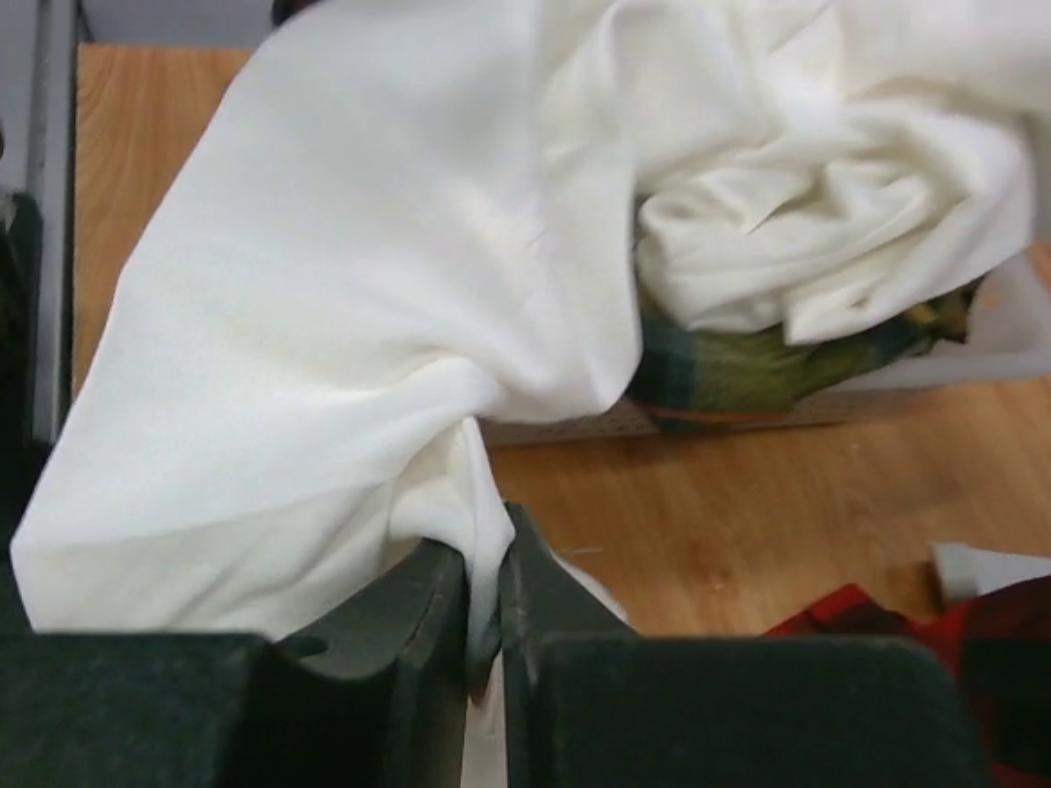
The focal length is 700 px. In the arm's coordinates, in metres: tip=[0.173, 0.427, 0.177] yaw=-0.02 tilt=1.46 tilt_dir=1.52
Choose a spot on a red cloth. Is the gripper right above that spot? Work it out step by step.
Red cloth: at (1017, 646)
Where the gripper would land: (412, 694)
Gap right in the picture ≈ 0.187 m
Gap up in the picture ≈ 0.000 m
Picture right, in the arm's axes = (cos(yaw), sin(yaw)) = (cos(-0.02), sin(-0.02)) = (1.000, -0.020)
Picture up, in the arm's axes = (-sin(yaw), cos(yaw)) = (0.020, 1.000)
Move = gap right × picture right + gap up × picture up = 0.187 × (1.000, -0.020) + 0.000 × (0.020, 1.000) = (0.187, -0.004) m
Goal = tip + move = (0.173, 0.427) + (0.187, -0.004) = (0.360, 0.423) m
Length of the move = √(0.187² + (-0.004)²) = 0.187 m
Lined up (within 0.02 m)? 0.187 ≥ 0.02, so no
